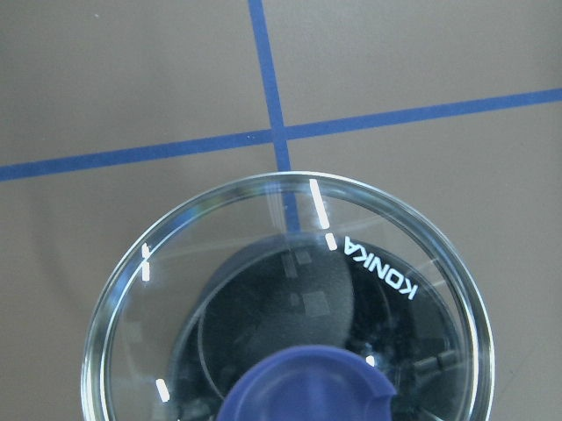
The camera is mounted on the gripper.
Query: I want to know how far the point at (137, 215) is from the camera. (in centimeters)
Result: 29.2 cm
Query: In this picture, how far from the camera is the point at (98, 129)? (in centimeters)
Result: 28.4 cm
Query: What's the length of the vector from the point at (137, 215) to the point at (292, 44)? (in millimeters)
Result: 168 mm
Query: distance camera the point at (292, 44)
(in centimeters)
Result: 29.9 cm
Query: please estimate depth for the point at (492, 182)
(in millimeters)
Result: 328 mm
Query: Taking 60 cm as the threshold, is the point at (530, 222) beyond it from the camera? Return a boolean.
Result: false
